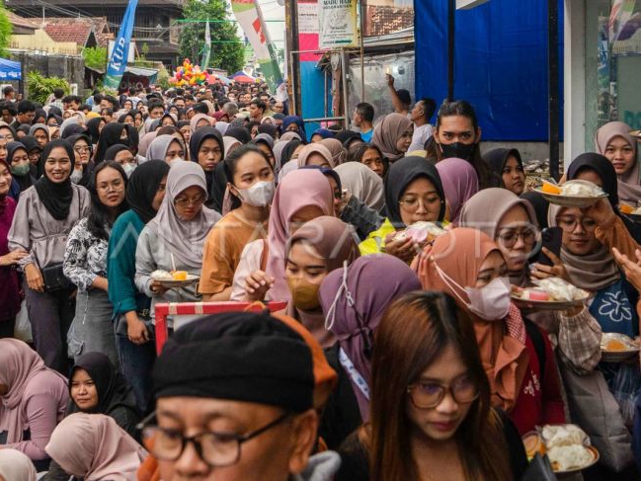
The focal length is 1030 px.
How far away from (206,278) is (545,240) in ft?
5.61

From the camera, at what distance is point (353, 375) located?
11.0ft

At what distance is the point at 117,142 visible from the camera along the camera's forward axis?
11106 mm

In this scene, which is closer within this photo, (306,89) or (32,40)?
(306,89)

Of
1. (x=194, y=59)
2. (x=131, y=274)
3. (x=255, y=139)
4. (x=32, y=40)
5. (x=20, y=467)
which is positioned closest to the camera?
(x=20, y=467)

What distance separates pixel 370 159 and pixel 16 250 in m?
2.71

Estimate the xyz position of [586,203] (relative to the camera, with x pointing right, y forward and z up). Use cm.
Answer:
(119, 461, 16)

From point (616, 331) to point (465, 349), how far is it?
199 cm

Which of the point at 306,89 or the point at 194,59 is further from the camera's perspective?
the point at 194,59

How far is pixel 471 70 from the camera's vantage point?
13.0 m

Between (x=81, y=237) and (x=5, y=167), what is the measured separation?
1.60 metres

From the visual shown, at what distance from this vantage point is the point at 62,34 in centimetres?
5814

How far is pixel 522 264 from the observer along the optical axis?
4.34 meters

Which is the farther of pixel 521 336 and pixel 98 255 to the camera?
pixel 98 255

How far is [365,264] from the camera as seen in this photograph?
3.43m

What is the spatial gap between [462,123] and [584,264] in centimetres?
222

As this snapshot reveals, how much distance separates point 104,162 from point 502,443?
15.6 ft

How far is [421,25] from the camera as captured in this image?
531 inches

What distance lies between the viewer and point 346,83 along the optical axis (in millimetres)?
15295

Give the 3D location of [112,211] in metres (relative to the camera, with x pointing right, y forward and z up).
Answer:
(-1.38, 6.83, 0.19)

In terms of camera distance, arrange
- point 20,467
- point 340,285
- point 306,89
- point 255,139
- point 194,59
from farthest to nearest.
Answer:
1. point 194,59
2. point 306,89
3. point 255,139
4. point 20,467
5. point 340,285

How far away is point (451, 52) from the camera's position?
31.5ft

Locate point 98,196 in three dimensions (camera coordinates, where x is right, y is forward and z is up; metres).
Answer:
(-1.48, 6.87, 0.30)
